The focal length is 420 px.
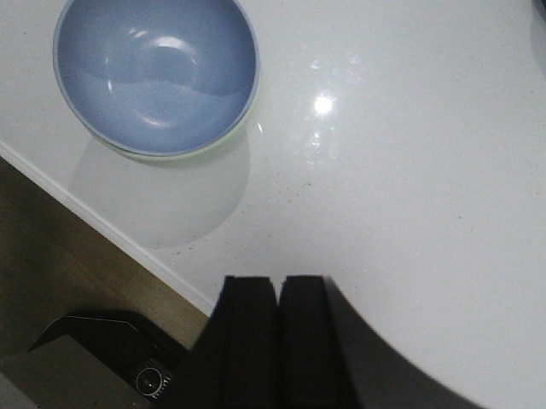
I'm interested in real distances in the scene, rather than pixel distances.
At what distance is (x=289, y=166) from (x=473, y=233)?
0.492 ft

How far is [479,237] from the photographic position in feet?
1.061

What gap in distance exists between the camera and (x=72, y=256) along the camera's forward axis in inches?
40.69

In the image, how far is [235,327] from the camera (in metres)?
0.089

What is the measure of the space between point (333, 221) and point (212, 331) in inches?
9.69

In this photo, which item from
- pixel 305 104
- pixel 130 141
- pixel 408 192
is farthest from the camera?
pixel 305 104

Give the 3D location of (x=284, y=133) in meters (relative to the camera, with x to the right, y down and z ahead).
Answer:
(0.012, -0.051, 0.350)

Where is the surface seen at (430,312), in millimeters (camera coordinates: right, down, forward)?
(116, 85, 306)

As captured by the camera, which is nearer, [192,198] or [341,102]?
[192,198]

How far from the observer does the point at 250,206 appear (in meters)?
0.329

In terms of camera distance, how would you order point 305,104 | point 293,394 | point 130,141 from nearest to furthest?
point 293,394
point 130,141
point 305,104

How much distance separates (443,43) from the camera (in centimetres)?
38.1

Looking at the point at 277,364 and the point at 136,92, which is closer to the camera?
the point at 277,364

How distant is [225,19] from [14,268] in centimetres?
96.8

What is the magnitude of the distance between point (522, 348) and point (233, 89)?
28.4cm

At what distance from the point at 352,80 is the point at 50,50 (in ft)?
0.876

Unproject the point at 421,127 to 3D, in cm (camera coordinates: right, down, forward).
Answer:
(12.6, -5.6, 35.3)

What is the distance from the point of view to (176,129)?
1.108 ft

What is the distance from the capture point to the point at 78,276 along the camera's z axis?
1.019 metres

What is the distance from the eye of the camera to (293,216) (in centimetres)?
32.7

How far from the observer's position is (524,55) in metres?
0.377

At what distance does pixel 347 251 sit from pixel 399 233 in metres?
0.043
